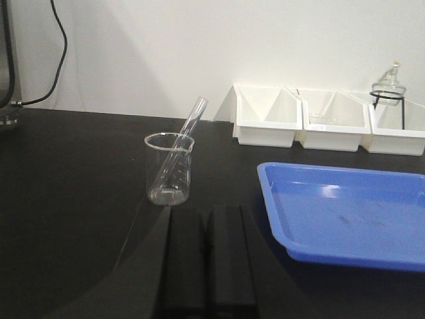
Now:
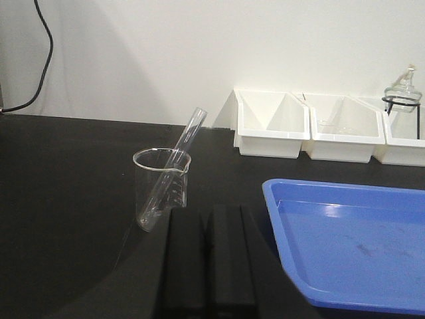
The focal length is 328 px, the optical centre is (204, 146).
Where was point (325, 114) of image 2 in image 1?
[318, 108]
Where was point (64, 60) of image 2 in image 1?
[76, 58]
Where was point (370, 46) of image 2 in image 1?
[360, 44]
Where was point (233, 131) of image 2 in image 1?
[232, 124]
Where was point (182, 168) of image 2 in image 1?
[187, 148]
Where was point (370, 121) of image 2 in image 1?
[358, 114]
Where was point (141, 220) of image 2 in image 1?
[151, 196]
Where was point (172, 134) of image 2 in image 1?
[176, 125]
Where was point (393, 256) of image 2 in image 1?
[369, 225]
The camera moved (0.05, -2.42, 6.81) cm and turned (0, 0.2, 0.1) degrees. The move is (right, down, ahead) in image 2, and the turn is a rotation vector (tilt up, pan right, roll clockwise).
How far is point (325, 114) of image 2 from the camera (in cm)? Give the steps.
Match in image 1: (318, 108)
Lens distortion: small
Without the rotation = (318, 108) rotated by (0, -0.2, -0.1) degrees = (317, 108)
Disparity in x = 317 - 325 = -8 px, too small to triangulate
Estimated depth: about 90.0 cm
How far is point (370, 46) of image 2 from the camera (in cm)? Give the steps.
Match in image 1: (360, 44)
Lens distortion: small
Without the rotation = (360, 44) rotated by (0, -0.2, -0.1) degrees = (358, 44)
Disparity in x = 358 - 370 = -12 px
Pixels from centre = 358 - 204 = 154 px
Depth = (focal length * move right - pixels from centre * move ahead) / disparity = (328 * 0.05 - 154 * 6.81) / (-12) = (16.4 - 1048.74) / (-12) = -1032.34 / (-12) = 86.0 cm
